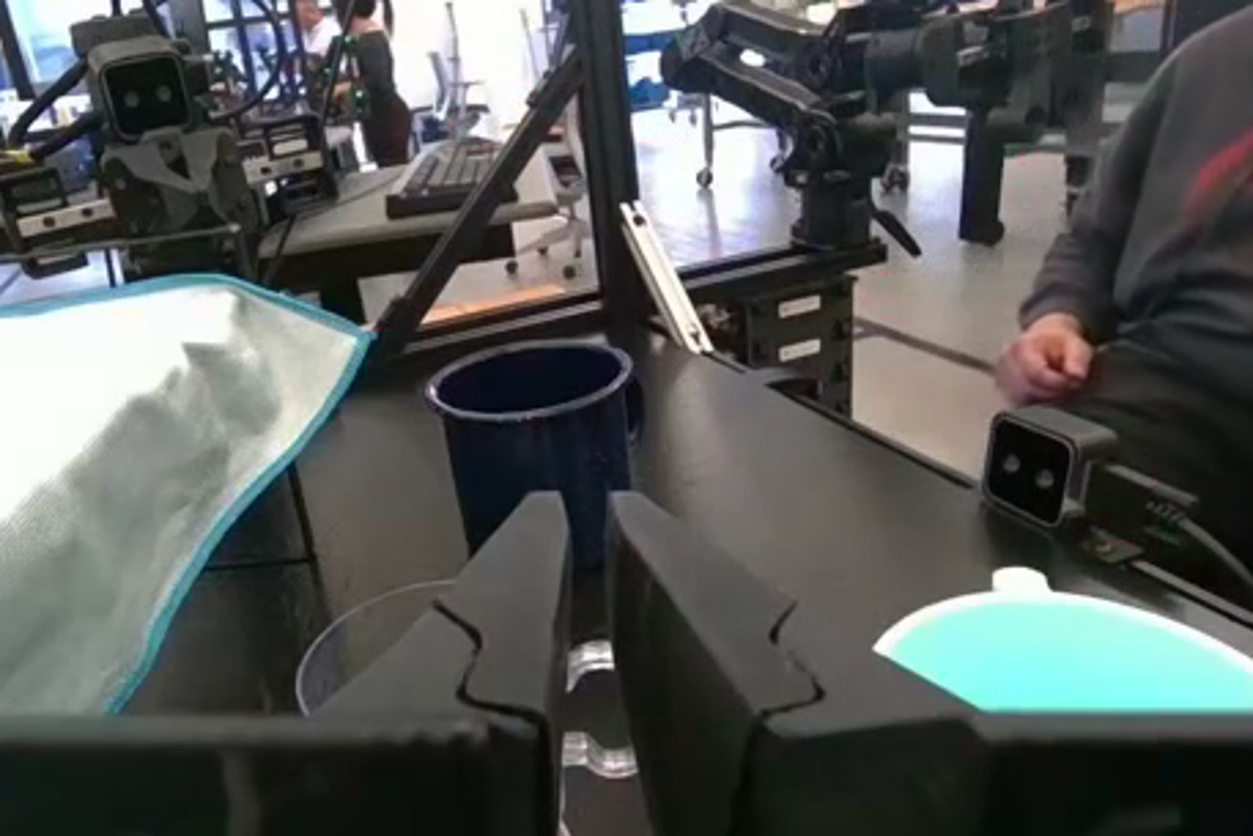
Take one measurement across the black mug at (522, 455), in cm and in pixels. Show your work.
Actual span ≈ 8.5 cm
Opposite edges: (451, 455), (629, 455)
Span in pixels = 629 - 451 = 178 px
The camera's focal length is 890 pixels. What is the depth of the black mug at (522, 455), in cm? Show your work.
Depth = focal length × actual span / span in pixels = 890 × 8.5 / 178 = 42.5 cm
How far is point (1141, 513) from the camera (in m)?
0.377
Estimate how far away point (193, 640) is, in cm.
42.7
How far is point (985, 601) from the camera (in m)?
0.227
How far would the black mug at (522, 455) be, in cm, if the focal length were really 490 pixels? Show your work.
Depth = focal length × actual span / span in pixels = 490 × 8.5 / 178 = 23.4 cm
